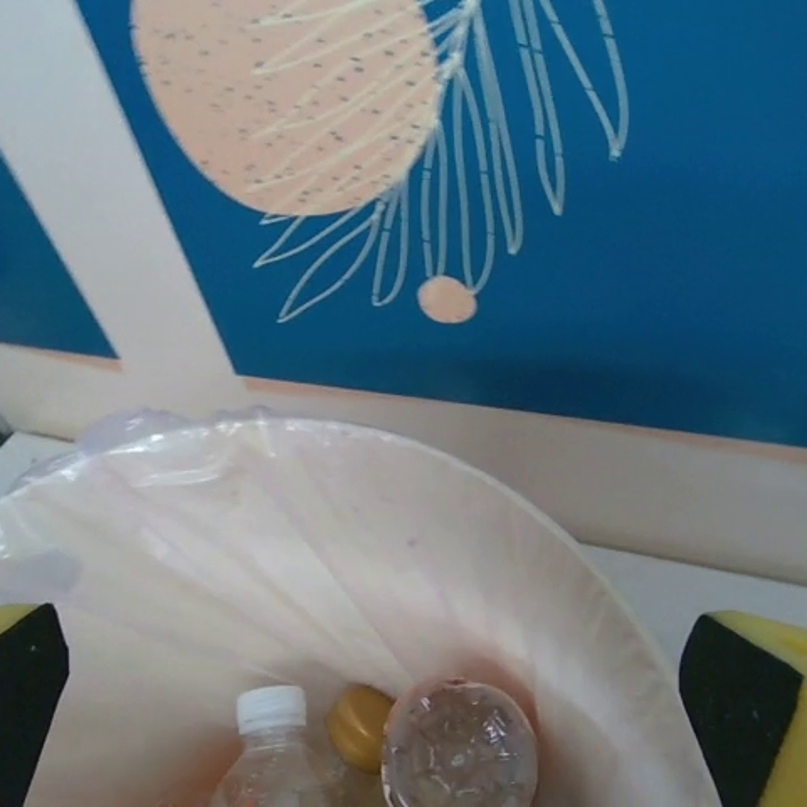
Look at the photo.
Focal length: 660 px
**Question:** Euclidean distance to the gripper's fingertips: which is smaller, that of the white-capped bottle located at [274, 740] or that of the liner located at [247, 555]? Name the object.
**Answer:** the liner

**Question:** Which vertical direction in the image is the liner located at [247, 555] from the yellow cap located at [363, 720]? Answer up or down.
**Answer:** up

